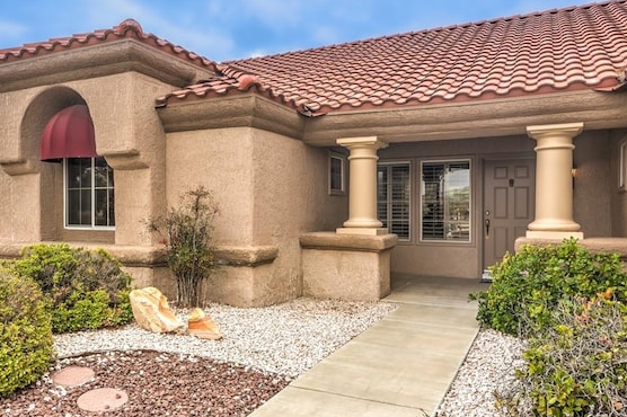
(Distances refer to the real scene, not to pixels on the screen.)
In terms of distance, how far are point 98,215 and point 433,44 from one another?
30.4 ft

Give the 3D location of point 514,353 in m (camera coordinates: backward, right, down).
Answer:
(-5.47, 2.31, 1.66)

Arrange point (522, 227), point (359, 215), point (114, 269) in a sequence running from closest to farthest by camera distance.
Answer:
point (114, 269), point (359, 215), point (522, 227)

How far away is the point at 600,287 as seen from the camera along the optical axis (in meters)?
5.95

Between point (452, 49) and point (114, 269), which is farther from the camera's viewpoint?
point (452, 49)

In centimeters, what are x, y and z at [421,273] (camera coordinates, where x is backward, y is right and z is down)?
(-1134, 258, 156)

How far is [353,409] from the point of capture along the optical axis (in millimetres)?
4088

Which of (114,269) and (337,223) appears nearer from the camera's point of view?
(114,269)

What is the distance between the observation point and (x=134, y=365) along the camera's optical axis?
4.89 metres

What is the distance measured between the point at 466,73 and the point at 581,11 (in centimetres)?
613

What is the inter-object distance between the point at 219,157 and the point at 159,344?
3.42m

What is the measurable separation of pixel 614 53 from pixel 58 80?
1001 centimetres

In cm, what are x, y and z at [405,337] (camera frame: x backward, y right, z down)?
(-627, 122, 171)

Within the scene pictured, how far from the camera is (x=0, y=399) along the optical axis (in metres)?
4.03

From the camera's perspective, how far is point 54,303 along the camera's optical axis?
614 cm

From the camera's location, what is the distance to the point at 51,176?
9.19 metres

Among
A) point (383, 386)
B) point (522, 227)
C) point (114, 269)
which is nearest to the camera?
point (383, 386)

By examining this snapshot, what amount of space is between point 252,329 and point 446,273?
20.0ft

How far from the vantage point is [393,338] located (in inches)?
245

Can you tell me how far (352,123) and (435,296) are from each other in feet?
11.8

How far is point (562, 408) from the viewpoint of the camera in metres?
3.29

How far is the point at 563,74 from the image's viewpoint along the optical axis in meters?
7.73

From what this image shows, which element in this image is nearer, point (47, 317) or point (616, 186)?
point (47, 317)
